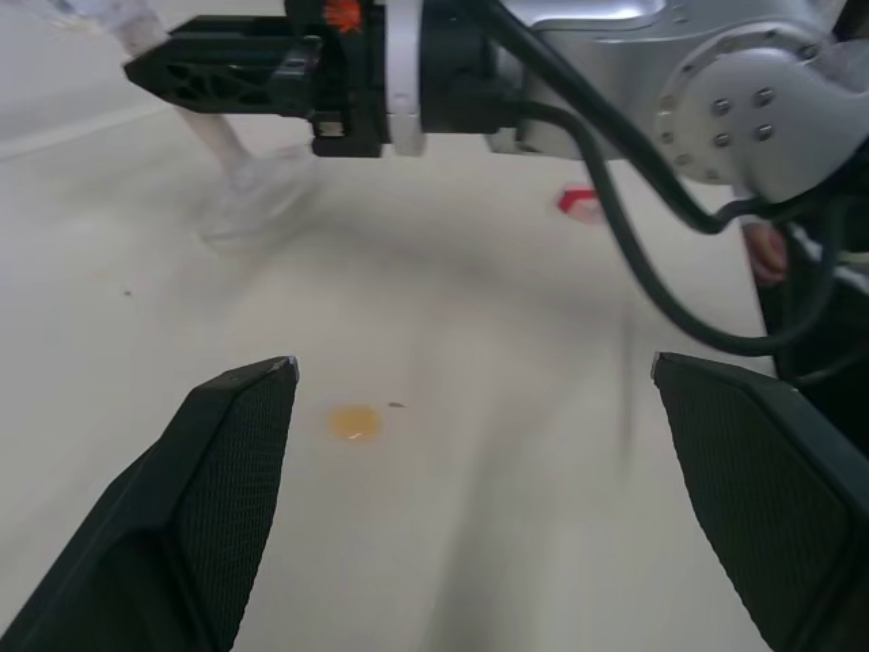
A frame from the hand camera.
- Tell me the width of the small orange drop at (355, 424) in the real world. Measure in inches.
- 0.7 in
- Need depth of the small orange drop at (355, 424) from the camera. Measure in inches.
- 7.6 in
